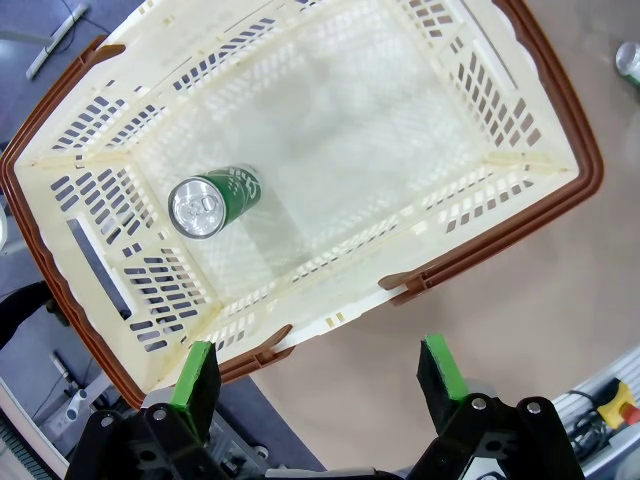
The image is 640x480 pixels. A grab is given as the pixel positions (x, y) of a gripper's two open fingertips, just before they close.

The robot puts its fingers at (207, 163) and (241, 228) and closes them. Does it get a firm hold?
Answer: Yes

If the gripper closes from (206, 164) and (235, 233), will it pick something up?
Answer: Yes

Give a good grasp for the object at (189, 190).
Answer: [[197, 164], [224, 241]]

